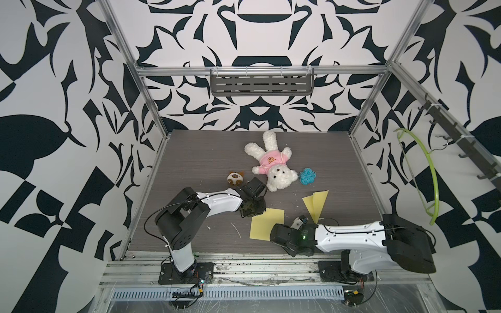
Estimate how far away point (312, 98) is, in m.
1.095
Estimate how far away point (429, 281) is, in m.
0.746
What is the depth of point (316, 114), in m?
1.173
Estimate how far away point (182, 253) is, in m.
0.562
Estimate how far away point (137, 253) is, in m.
0.814
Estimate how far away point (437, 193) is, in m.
0.652
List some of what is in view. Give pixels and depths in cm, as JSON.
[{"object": "green clothes hanger", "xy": [427, 211], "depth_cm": 68.9}, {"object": "white slotted cable duct", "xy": [276, 292], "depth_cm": 71.7}, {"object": "grey perforated metal shelf", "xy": [245, 81], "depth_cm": 95.5}, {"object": "teal yarn bundle", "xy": [307, 177], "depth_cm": 100.0}]
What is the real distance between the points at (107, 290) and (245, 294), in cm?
49.9
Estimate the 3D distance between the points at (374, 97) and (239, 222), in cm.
93.8
